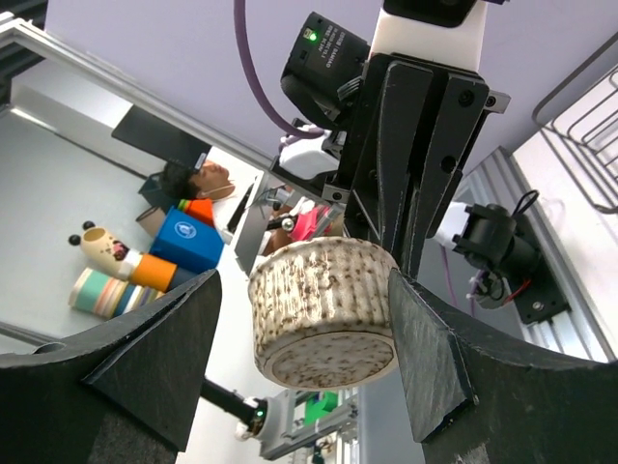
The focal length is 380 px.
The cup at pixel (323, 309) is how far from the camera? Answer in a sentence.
The cup at pixel (323, 309) sits 14 centimetres from the camera.

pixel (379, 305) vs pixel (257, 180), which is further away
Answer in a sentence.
Of pixel (379, 305) and pixel (257, 180), the camera is farther from pixel (257, 180).

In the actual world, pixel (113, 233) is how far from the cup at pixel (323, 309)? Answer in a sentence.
Between pixel (113, 233) and the cup at pixel (323, 309), the distance is 291 centimetres.

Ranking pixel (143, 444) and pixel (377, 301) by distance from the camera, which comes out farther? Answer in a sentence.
Between pixel (143, 444) and pixel (377, 301), the more distant from the lens is pixel (377, 301).

